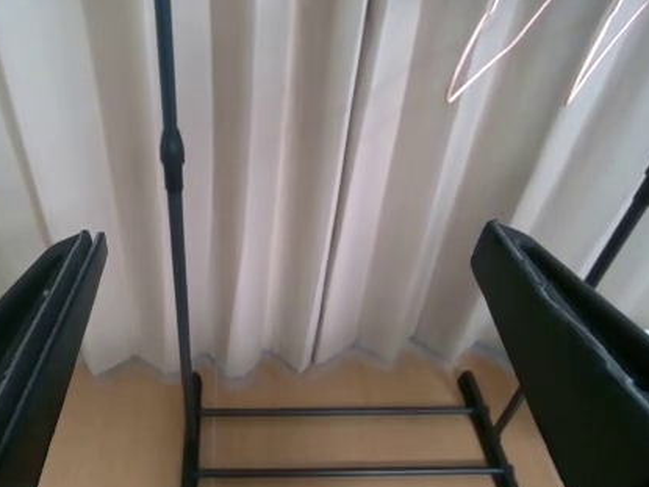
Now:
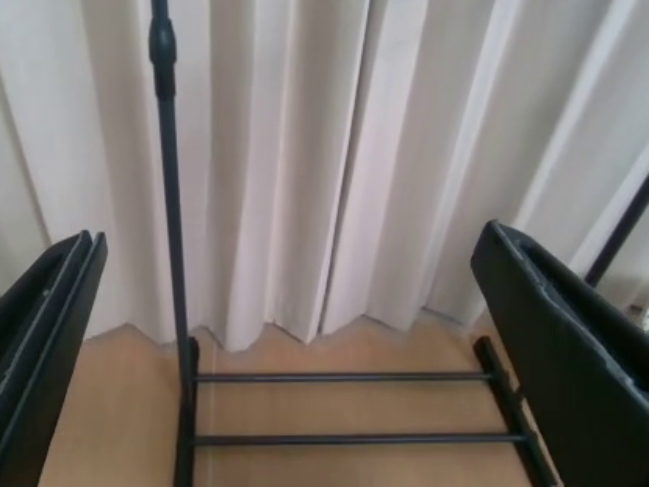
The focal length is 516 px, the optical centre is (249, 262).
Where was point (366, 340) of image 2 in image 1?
[357, 371]
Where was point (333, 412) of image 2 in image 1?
[326, 445]
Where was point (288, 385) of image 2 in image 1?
[284, 419]
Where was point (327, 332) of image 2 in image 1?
[320, 362]
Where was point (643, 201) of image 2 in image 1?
[601, 271]
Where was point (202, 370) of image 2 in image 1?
[205, 400]
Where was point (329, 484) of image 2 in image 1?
out of view
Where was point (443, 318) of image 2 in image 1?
[429, 351]
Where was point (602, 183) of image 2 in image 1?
[574, 237]
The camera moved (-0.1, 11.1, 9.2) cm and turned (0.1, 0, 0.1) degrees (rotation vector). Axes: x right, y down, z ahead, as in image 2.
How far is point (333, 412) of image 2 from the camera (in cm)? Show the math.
Match in image 1: (326, 445)
Lens distortion: small
With the camera's turn undone = (326, 445) rotated by (-0.1, 0, -0.1) degrees = (326, 446)
Disparity in y = 446 − 412 = 34 px
Pixels from centre = 446 − 262 = 184 px
Depth = (focal length × move down − pixels from centre × move ahead) / disparity = (516 × 11.1 − 184 × 9.2) / 34 = (5727.6 − 1692.8) / 34 = 4034.8 / 34 = 118.7 cm
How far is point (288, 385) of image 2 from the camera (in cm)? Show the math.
Match in image 1: (284, 419)
Lens distortion: small
With the camera's turn undone = (284, 419) rotated by (-0.1, 0, -0.1) degrees = (284, 420)
Disparity in y = 420 − 385 = 35 px
Pixels from centre = 420 − 262 = 158 px
Depth = (focal length × move down − pixels from centre × move ahead) / disparity = (516 × 11.1 − 158 × 9.2) / 35 = (5727.6 − 1453.6) / 35 = 4274 / 35 = 122.1 cm
